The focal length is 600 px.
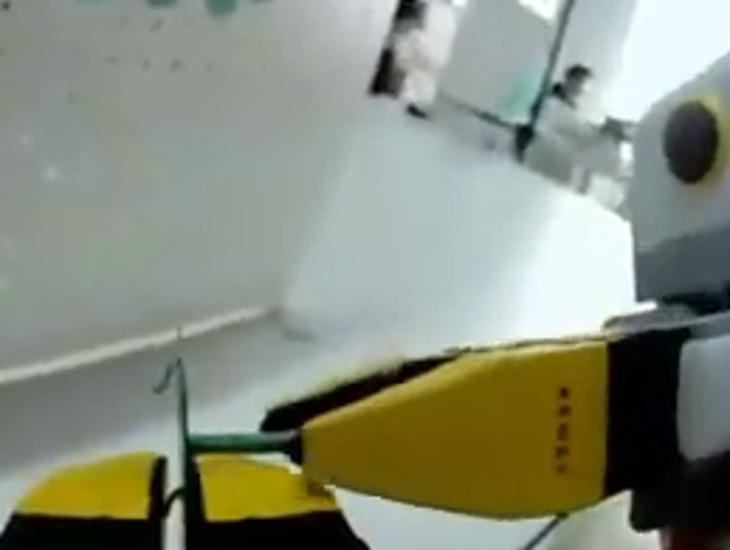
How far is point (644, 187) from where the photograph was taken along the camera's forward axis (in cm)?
17.7

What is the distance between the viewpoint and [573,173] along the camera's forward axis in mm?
3217

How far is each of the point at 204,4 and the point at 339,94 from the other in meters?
0.204

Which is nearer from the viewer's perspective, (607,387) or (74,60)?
(607,387)

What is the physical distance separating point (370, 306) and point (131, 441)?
39.2cm

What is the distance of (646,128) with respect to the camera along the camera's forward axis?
0.573 feet

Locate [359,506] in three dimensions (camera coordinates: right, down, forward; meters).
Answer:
(0.006, 0.184, 0.459)

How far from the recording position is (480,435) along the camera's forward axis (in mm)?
89

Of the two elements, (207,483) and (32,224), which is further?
(32,224)

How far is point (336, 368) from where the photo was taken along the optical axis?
0.609 metres

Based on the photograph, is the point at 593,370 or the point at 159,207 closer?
the point at 593,370

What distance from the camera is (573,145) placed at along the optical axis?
3.250 m

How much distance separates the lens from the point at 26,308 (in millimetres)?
376

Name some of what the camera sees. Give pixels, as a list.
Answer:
- thin wire hook (184, 407)

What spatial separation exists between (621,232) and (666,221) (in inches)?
66.46

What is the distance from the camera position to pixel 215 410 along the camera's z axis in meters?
0.484

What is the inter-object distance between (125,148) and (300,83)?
175mm

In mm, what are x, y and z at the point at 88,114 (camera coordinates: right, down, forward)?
(-168, -98, 330)
